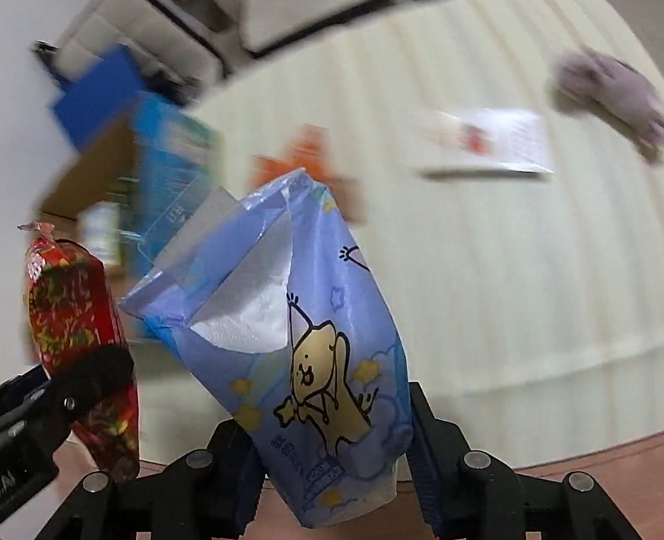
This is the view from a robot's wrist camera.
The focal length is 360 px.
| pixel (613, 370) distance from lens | 20.0 cm |
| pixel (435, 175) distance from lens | 28.1 cm |
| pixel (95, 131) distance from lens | 81.8 cm |
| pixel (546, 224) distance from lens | 23.9 cm |
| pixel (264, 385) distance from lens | 8.4 cm |
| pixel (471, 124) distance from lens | 27.2 cm |
